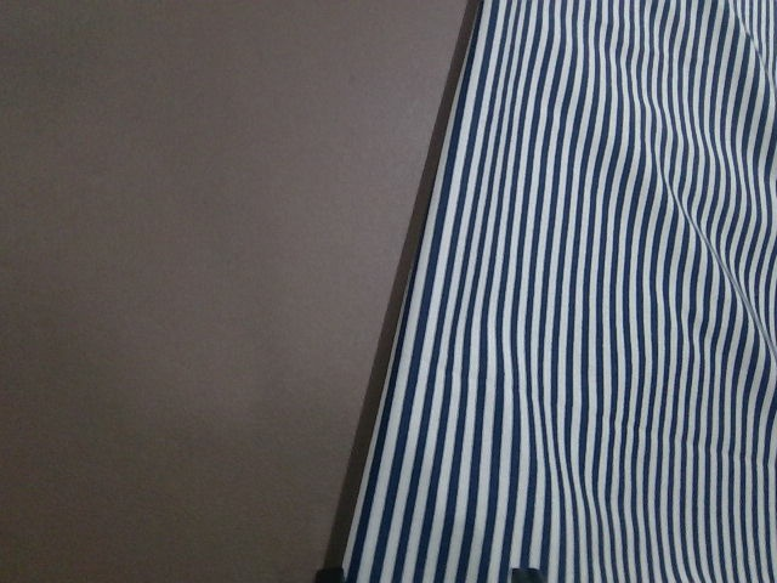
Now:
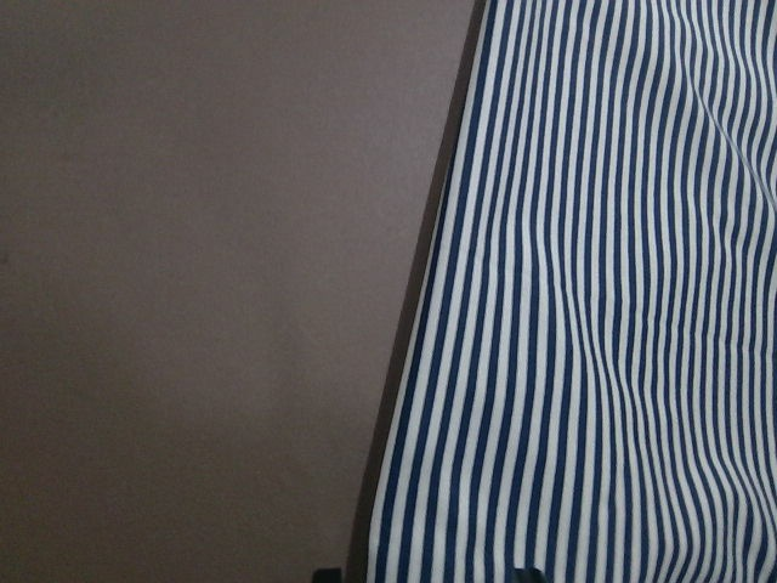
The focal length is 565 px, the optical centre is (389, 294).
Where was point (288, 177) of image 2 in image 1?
[242, 304]
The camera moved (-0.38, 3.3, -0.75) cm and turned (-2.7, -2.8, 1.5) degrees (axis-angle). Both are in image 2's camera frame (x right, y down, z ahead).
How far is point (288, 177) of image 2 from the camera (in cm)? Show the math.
Same point in image 1: (242, 304)
Lens distortion: small
Corrected for the turn = (242, 304) rotated by (2.7, 2.8, -1.5) degrees = (271, 281)
Shift in y = 281 - 177 = 104 px
Pixels from centre = 281 - 294 = -13 px
Depth = (focal length * move down - pixels from centre * move ahead) / shift = (565 * 3.3 - (-13) * (-0.75)) / 104 = (1864.5 - 9.75) / 104 = 1854.75 / 104 = 17.8 cm
